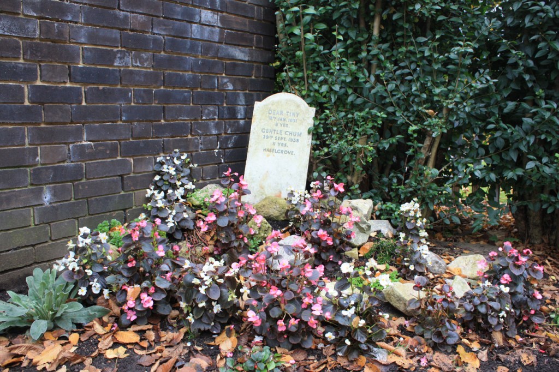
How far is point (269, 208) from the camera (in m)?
4.094
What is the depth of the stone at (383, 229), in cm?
410.5
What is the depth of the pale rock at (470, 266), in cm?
356.7
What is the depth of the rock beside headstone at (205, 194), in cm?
386.2
